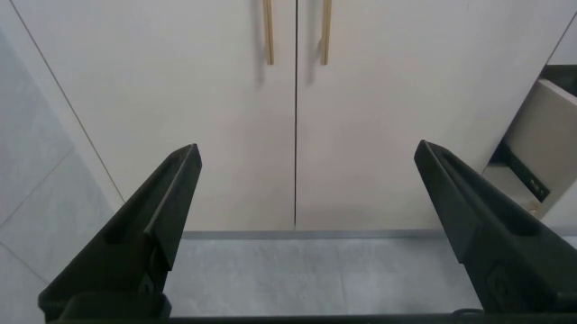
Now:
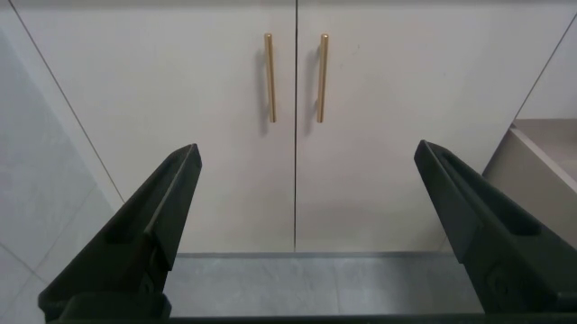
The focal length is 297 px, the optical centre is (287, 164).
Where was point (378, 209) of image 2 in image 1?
[387, 178]
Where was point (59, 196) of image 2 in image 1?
[29, 154]
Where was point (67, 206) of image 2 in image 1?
[39, 167]
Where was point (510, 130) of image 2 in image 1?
[538, 82]
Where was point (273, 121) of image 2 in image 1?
[271, 67]
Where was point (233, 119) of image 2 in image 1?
[226, 64]
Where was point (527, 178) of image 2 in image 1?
[556, 139]
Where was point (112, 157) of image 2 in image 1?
[91, 114]
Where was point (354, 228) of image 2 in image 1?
[360, 201]
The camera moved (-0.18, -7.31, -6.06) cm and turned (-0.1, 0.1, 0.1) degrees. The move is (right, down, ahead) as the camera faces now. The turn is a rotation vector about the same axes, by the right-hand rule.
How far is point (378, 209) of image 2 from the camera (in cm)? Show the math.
In image 1: (387, 178)
Lens distortion: small
With the camera's turn undone = (387, 178) rotated by (0.1, -0.1, -0.1) degrees = (386, 177)
Parallax in y = 177 - 209 = -32 px
Pixels from centre = 177 - 164 = 13 px
Depth = (focal length * move down - pixels from centre * move ahead) / parallax = (297 * (-7.31) - 13 * (-6.06)) / (-32) = (-2171.07 - (-78.78)) / (-32) = -2092.29 / (-32) = 65.4 cm
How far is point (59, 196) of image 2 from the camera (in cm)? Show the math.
In image 1: (29, 154)
Lens distortion: small
With the camera's turn undone = (29, 154) rotated by (0.1, -0.1, -0.1) degrees = (28, 154)
Parallax in y = 154 - 196 = -42 px
Pixels from centre = 154 - 164 = -10 px
Depth = (focal length * move down - pixels from centre * move ahead) / parallax = (297 * (-7.31) - (-10) * (-6.06)) / (-42) = (-2171.07 - 60.6) / (-42) = -2231.67 / (-42) = 53.1 cm
